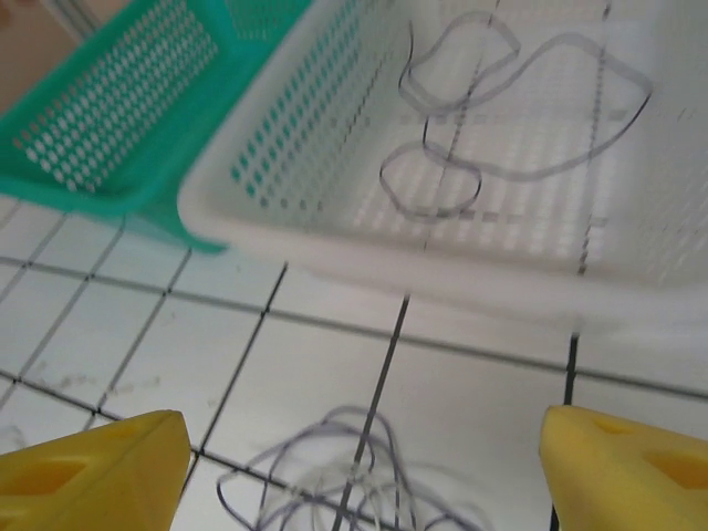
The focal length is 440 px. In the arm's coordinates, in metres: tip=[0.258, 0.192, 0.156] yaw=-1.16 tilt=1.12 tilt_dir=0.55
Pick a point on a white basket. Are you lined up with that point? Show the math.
White basket: pixel (599, 242)
Going straight down, the gripper lands at: (457, 519)
Offset right in the picture ≈ 0.106 m
Offset up in the picture ≈ 0.139 m
Picture right, in the arm's axes = (cos(yaw), sin(yaw)) = (cos(-1.16), sin(-1.16)) = (0.399, -0.917)
Picture up, in the arm's axes = (-sin(yaw), cos(yaw)) = (0.917, 0.399)
Move = offset right × picture right + offset up × picture up = 0.106 × (0.399, -0.917) + 0.139 × (0.917, 0.399) = (0.170, -0.042) m
New position = tip + move = (0.258, 0.192) + (0.170, -0.042) = (0.428, 0.150) m
Distance to move = √(0.170² + (-0.042)²) = 0.175 m
Lined up (within 0.02 m)? 0.175 ≥ 0.02, so no
